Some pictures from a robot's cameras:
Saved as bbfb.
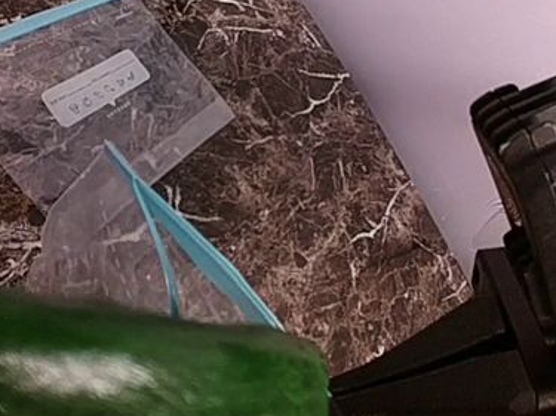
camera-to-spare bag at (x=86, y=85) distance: 0.39 m.
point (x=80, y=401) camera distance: 0.06 m.
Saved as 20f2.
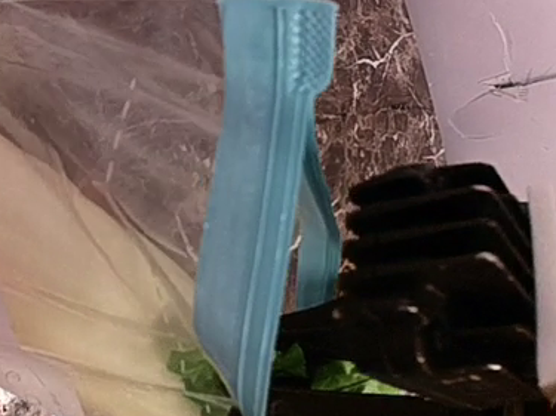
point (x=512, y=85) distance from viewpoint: 0.68 m.
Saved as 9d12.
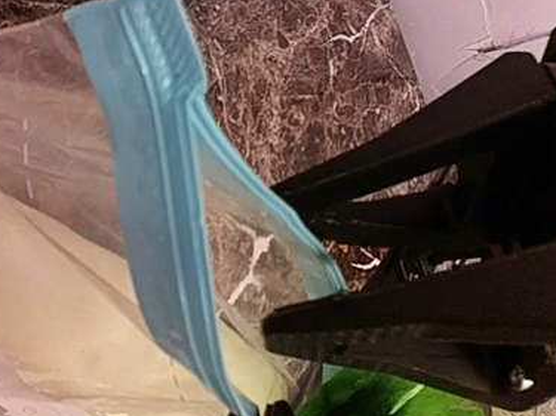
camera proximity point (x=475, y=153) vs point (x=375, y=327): Point (x=375, y=327).
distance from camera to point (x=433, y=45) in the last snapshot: 0.70 m.
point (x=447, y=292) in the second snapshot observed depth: 0.07 m.
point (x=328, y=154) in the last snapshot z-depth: 0.46 m.
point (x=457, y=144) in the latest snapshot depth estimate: 0.11 m.
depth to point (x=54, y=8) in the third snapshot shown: 0.25 m.
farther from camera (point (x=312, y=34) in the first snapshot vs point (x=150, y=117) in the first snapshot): Point (x=312, y=34) in the first snapshot.
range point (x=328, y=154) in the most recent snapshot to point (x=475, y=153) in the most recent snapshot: 0.34 m.
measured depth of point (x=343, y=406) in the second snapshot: 0.14 m.
